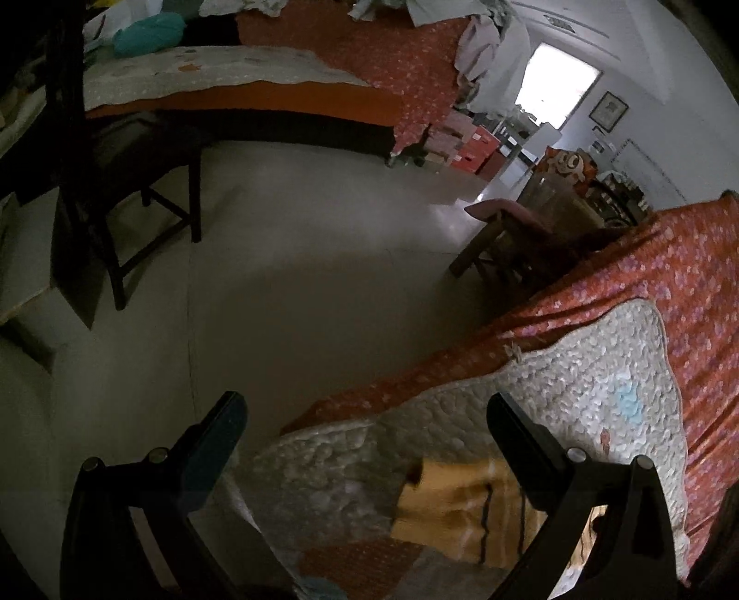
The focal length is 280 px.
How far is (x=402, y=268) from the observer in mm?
875

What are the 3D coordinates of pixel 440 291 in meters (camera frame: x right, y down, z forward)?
(0.234, -0.061, 0.890)

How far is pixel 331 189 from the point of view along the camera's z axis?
0.972 m

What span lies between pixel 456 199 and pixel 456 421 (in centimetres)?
141.2

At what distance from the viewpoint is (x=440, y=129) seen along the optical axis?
122.0 cm

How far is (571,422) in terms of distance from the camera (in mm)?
272

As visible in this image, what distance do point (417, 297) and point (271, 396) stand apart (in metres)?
0.503

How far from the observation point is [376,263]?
840 mm

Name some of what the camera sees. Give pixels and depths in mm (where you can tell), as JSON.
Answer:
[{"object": "striped yellow garment", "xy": [457, 513], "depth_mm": 156}, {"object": "red floral sheet", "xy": [683, 276]}, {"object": "pale floor", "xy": [276, 276], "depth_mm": 675}, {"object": "white quilted cover", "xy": [577, 383], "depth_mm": 319}]

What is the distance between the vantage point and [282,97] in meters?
0.765

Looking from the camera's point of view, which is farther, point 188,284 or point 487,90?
point 487,90

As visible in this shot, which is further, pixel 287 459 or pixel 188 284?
pixel 188 284

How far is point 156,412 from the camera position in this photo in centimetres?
40.0

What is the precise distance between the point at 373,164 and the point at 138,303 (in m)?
1.147

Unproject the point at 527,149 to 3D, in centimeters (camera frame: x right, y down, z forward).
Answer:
(212.7, -214.0, 289.1)

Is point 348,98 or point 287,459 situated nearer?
point 287,459

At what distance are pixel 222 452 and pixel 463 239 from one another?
1.212 m

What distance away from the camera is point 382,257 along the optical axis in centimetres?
86.6
